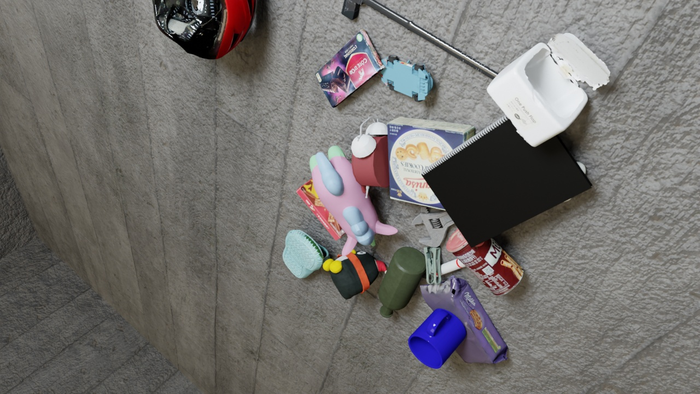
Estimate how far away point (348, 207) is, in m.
0.90
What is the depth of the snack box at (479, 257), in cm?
86.9
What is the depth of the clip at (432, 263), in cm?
98.9
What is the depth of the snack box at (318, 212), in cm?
105.1
